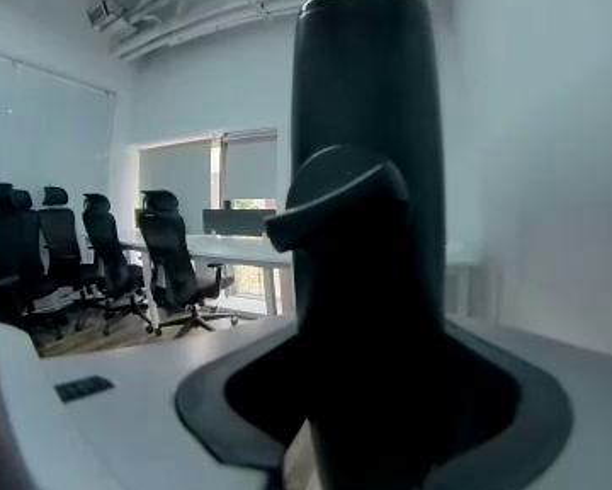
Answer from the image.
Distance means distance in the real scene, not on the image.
How far would I have to move to get from point column 157, row 169 to point column 203, row 46 in a straight line? Roughly is fine. Reply in plain English.
Taking depth into account, point column 157, row 169 and point column 203, row 46 are 1.4 metres apart.

Out of point column 459, row 104 and point column 186, row 189, which one is the farther away? Reply in plain English.
Seen from the camera, of point column 459, row 104 and point column 186, row 189 the further one is point column 186, row 189.

what depth is point column 179, row 240 at
Roughly is fine. Reply in plain English.
In camera coordinates, point column 179, row 240 has a depth of 1.7 metres.

Of point column 157, row 169 and point column 226, row 213, is the latter farther from the camera?
No.

Measured from the camera, is point column 203, row 46 farther than point column 577, row 157?
Yes.

Between point column 459, row 104 and point column 577, row 157, how far is it? Roughly is fine. Reply in plain English.
The straight-line distance between point column 577, row 157 and point column 459, row 104 is 1.4 metres.

How far do you reckon point column 186, row 189 is from point column 179, row 240? Roughly is fine. Reply in plain English.
The straight-line distance between point column 186, row 189 and point column 179, row 240 is 1.2 metres.

